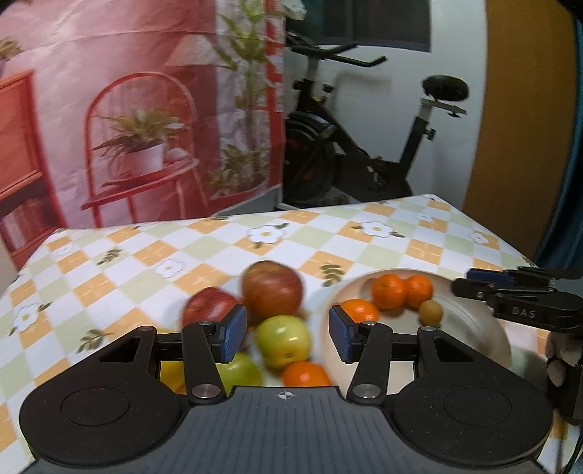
Input: How far is point 239,270 from where the picture was taken (centimetres)? Digits only.
Output: 34.7
Input: hey which is further back, the small brown kiwi at pixel 431,312 or the green apple at pixel 283,341
Output: small brown kiwi
Input: How far is point 200,270 from where the picture was taken (centimetres)? Digits only.
Output: 34.7
